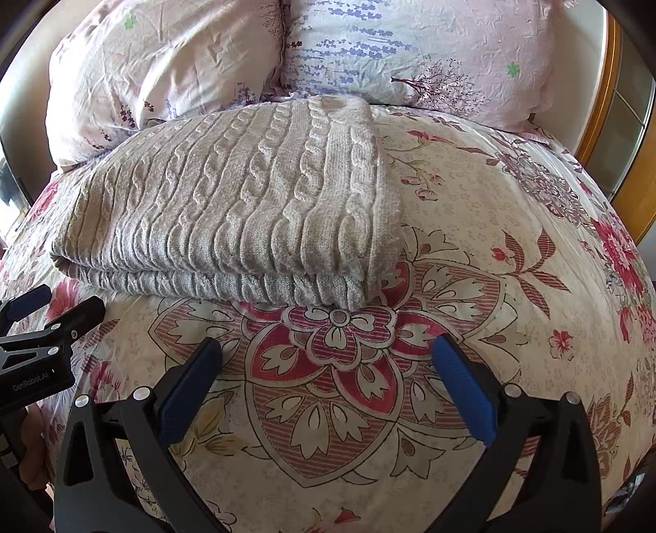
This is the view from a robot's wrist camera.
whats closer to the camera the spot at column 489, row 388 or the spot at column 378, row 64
The spot at column 489, row 388.
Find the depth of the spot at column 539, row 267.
13.3 centimeters.
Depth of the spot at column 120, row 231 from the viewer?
10.8 centimeters.
